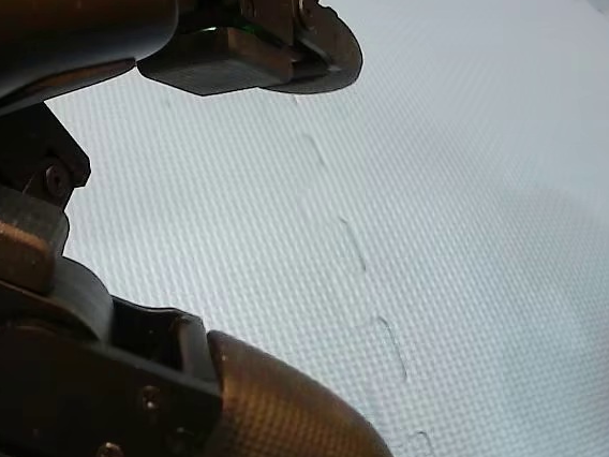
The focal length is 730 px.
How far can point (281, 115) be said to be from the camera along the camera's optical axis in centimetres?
40.5

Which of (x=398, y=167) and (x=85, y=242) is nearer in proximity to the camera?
(x=85, y=242)

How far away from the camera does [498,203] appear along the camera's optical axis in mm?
409

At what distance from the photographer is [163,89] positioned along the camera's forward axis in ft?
1.296

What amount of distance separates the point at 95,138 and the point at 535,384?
25.4 cm

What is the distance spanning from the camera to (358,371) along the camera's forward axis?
0.311m

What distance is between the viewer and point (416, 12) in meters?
0.529

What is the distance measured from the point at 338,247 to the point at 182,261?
0.252 ft

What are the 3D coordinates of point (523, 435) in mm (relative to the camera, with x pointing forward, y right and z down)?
(313, 105, 94)

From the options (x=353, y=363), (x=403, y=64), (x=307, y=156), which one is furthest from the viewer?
(x=403, y=64)

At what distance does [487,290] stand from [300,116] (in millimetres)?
142

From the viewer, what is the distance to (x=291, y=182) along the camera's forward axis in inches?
14.68

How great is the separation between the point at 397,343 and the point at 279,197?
0.094 metres

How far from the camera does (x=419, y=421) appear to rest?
11.96 inches

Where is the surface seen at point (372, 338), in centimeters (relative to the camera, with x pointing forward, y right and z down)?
(32.4, 3.1, 4.9)

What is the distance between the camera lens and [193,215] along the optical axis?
0.342 metres

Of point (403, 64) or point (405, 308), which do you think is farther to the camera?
point (403, 64)

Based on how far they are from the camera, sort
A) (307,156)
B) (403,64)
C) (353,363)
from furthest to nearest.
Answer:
(403,64) → (307,156) → (353,363)

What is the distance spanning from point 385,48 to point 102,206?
23.9cm

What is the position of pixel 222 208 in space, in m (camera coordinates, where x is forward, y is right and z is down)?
(0.350, -0.039, -0.010)

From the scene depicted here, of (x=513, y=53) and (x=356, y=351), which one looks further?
(x=513, y=53)

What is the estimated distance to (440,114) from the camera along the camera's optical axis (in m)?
0.447

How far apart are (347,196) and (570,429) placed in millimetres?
168
